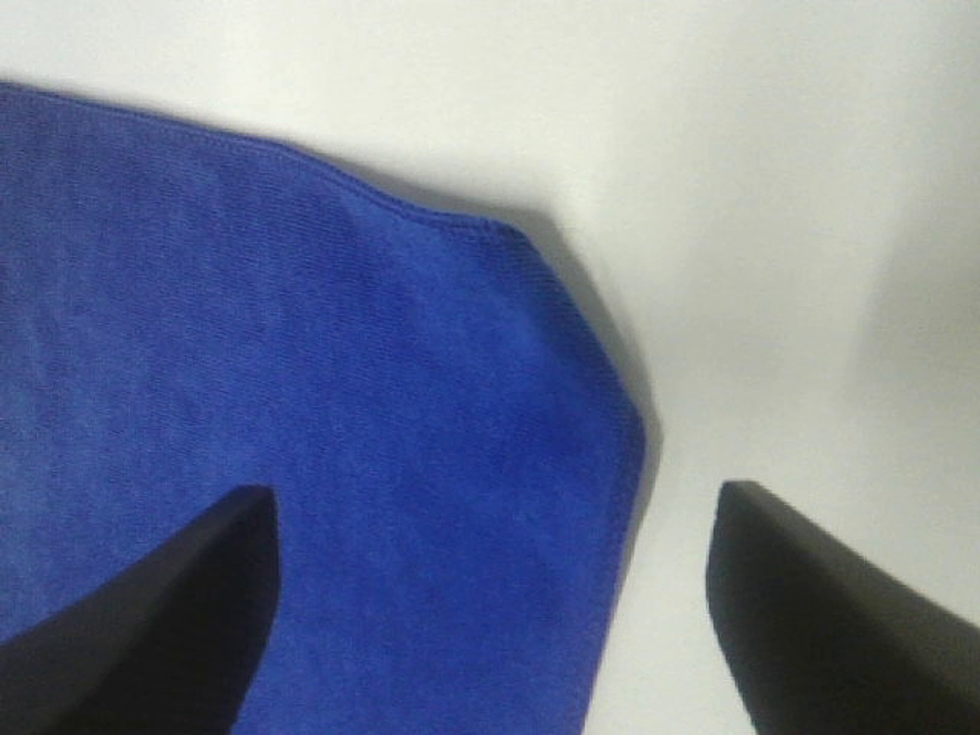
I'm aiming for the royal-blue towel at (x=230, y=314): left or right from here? left
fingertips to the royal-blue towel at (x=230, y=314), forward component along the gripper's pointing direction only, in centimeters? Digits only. 11.7
